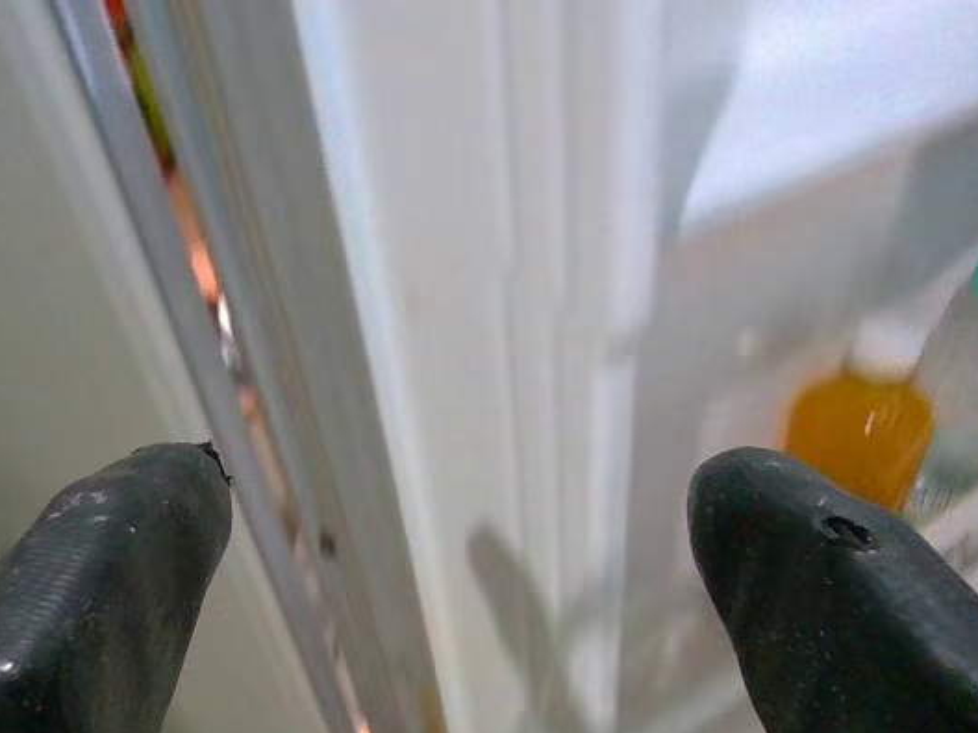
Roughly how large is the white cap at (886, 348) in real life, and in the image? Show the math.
True size ≈ 2.8 cm
Edge pixels: (873, 378), (899, 320)
Size in the image = √((899 - 873)² + (378 - 320)²) = 64 px
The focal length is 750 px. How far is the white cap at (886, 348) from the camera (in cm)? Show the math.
Depth = focal length · true size / size in the image = 750 · 2.8 / 64 = 32.8 cm
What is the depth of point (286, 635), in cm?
32.2
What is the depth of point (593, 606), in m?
0.235
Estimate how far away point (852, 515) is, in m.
0.075
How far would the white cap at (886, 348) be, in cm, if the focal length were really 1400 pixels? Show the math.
Depth = focal length · true size / size in the image = 1400 · 2.8 / 64 = 61.2 cm
